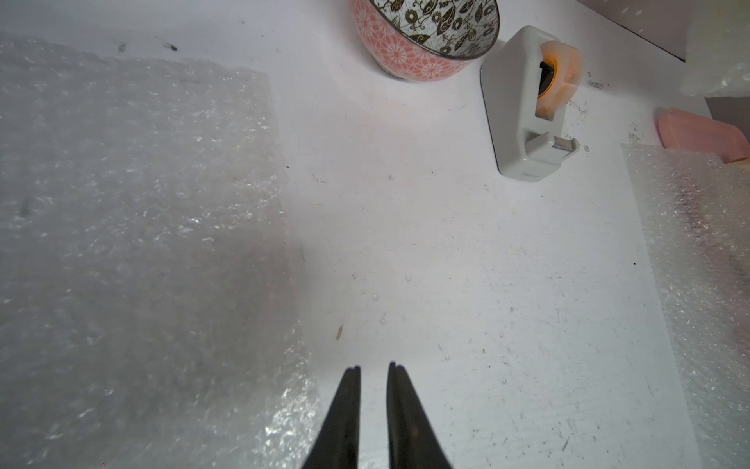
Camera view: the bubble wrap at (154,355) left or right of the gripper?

From what I can see, left.

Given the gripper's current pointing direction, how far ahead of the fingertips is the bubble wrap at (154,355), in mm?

Estimated 21 millimeters.

